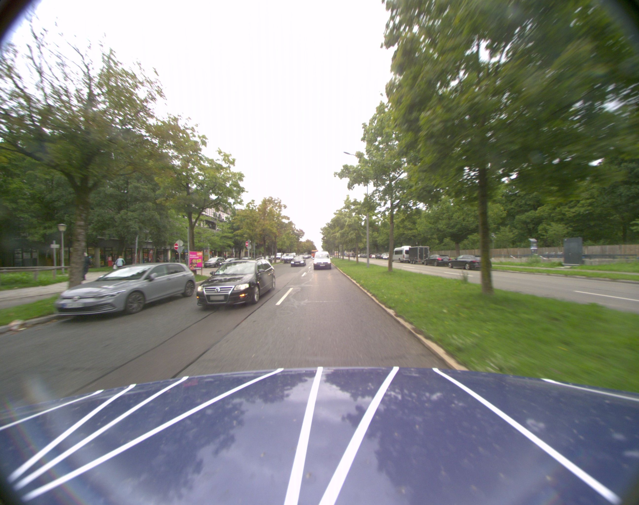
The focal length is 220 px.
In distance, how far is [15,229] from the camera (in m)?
25.5

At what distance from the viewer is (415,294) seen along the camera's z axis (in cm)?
768

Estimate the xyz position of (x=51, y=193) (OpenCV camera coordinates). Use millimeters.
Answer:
(-27501, -6220, 22932)

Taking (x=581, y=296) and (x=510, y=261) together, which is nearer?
(x=581, y=296)

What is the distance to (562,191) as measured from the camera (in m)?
4.94

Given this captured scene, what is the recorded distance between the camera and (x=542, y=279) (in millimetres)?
13146

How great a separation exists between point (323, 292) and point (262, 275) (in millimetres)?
2766

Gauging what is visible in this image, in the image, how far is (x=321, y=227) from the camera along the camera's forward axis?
180 ft

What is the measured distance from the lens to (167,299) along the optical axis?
26.0 ft

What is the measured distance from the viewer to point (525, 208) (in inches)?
1627

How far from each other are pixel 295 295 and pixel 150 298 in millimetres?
4856

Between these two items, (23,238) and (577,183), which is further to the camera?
(23,238)

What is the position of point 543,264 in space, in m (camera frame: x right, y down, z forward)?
(18.81, 0.85, 18.93)

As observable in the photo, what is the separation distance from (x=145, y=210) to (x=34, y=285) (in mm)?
14927

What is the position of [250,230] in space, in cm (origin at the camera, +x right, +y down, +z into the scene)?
(-833, -295, 2665)

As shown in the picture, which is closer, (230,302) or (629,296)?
(230,302)

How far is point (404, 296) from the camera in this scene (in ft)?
23.6

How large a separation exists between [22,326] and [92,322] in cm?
134

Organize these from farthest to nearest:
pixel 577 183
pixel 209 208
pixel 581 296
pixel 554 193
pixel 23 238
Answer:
pixel 23 238
pixel 209 208
pixel 581 296
pixel 554 193
pixel 577 183

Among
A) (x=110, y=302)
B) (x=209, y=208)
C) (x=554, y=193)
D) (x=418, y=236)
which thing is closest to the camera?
(x=554, y=193)

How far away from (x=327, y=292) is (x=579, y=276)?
1606 centimetres

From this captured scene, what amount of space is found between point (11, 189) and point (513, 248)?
6481cm

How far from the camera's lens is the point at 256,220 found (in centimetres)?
2732
